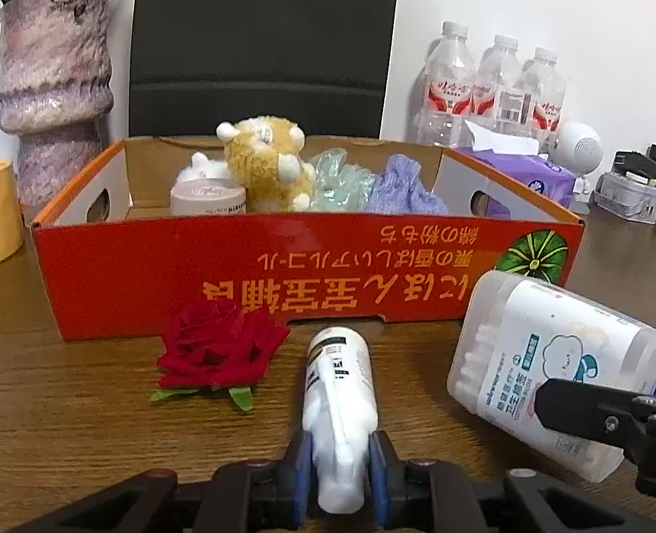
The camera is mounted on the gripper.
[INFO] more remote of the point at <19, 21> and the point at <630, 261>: the point at <630, 261>
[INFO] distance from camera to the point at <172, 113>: 41 cm
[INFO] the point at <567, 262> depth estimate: 28 cm
